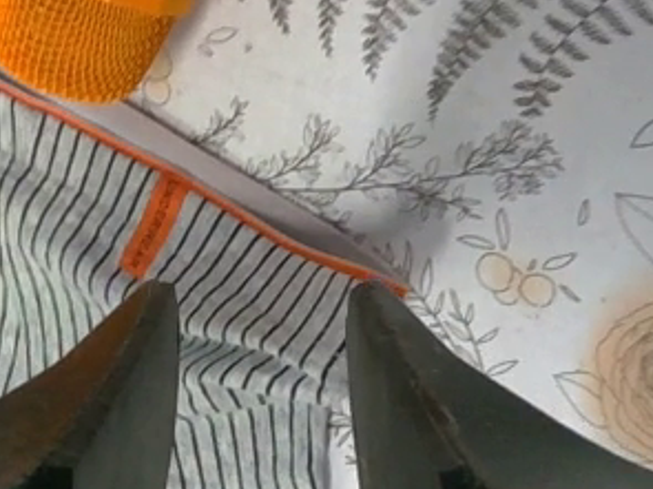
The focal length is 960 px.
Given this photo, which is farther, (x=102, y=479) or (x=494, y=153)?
(x=494, y=153)

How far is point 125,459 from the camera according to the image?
95mm

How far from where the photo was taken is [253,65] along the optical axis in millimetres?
245

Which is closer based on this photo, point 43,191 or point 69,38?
point 69,38

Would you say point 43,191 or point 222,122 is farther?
point 43,191

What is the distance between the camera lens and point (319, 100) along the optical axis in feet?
0.79

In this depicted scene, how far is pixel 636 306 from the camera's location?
0.22 m

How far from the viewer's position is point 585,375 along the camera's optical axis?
0.756 feet

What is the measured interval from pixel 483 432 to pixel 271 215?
169 mm

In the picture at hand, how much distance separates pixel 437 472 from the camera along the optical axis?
7.8 centimetres

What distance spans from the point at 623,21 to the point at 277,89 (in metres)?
0.09

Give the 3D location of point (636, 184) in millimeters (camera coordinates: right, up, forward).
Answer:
(68, 13, 215)

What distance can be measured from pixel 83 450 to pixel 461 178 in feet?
0.53

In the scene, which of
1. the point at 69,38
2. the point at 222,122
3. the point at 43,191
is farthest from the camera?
the point at 43,191

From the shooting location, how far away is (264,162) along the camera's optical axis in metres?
0.25

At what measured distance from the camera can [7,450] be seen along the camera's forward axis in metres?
0.08

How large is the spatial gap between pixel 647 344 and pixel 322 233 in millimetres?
82

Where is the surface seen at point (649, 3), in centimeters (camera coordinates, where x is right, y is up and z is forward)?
(6.8, 5.1, 20.5)

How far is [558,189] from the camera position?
0.22 m

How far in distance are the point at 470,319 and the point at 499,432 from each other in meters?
0.15

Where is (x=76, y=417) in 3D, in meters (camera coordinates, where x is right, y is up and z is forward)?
(-0.024, -0.016, 0.090)

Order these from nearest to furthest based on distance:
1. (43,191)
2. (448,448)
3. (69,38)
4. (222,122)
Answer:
(448,448)
(69,38)
(222,122)
(43,191)

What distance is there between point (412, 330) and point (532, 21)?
0.388ft
